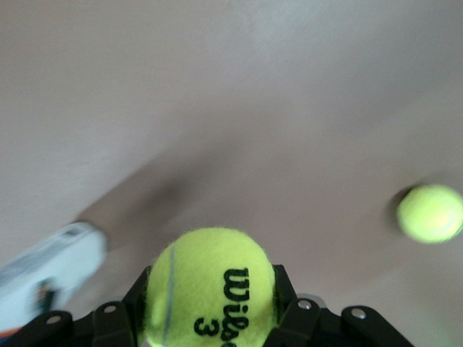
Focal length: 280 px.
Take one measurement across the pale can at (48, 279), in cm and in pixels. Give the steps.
Physical size ≈ 7.9 cm
Edge pixels: (29, 248), (64, 305)
Apparent size = √((64 − 29)² + (305 − 248)²) = 67 px
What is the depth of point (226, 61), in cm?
31.6
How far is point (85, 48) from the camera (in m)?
0.314
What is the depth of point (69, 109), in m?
0.337
